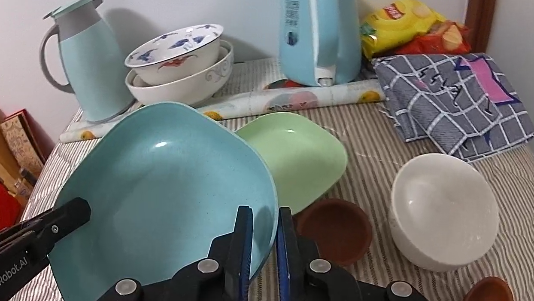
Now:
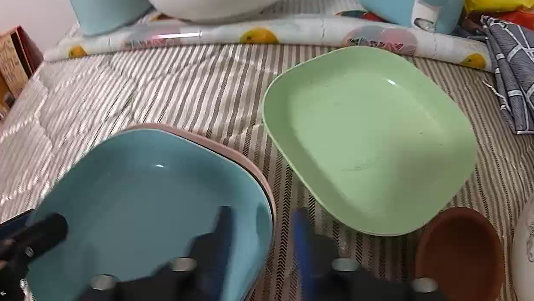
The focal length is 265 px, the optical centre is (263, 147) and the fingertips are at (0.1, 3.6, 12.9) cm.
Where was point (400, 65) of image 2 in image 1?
[296, 119]
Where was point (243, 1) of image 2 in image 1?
[196, 94]
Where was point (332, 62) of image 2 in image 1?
[252, 128]
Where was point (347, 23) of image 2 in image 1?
[266, 96]
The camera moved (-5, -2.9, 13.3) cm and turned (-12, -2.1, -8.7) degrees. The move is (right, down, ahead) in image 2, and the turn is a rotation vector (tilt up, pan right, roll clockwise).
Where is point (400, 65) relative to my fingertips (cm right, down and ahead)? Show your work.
Same point in image 1: (296, 119)
Lens distortion: too large to triangulate
Depth ~ 19.6 cm
Right of the camera ~ 11.6 cm
Down from the camera ~ -7.0 cm
From the fingertips = (right, down, depth) - fingertips = (11.6, -7.0, 19.6) - (0.1, 3.6, 12.9) = (11.5, -10.6, 6.7) cm
Between the fingers? no
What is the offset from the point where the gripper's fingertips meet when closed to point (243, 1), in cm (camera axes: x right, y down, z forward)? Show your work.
Same point in image 1: (196, 94)
Lens distortion: too large to triangulate
Depth ~ 23.0 cm
Right of the camera ~ -2.0 cm
Down from the camera ~ -14.2 cm
From the fingertips = (right, down, depth) - fingertips = (-2.0, -14.2, 23.0) - (0.1, 3.6, 12.9) = (-2.1, -17.8, 10.1) cm
Between the fingers? no
